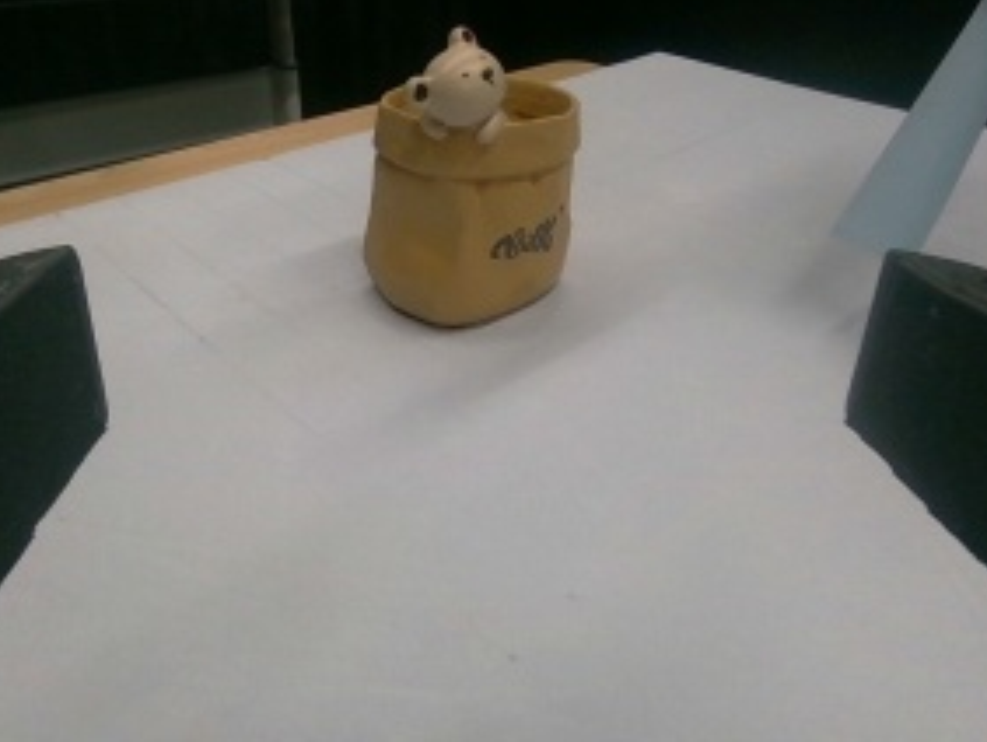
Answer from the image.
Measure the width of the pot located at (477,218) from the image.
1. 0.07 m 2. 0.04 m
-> 1. 0.07 m
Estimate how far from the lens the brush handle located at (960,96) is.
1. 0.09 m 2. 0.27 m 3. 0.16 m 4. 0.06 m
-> 2. 0.27 m
